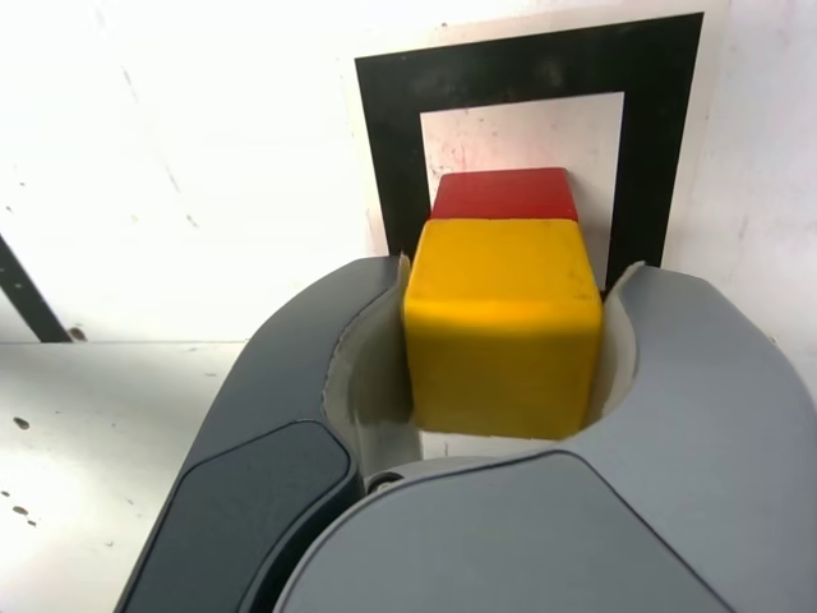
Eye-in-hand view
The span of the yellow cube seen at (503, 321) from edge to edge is 1.5 inches.
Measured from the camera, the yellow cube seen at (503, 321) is 3.9 inches away.
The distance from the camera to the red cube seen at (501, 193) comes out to 5.8 inches.
